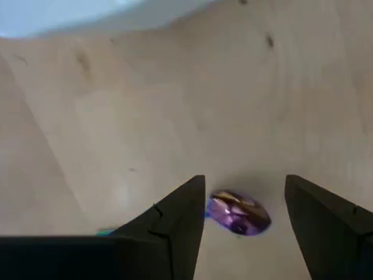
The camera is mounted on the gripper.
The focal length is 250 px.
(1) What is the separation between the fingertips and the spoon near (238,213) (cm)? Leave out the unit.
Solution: 6
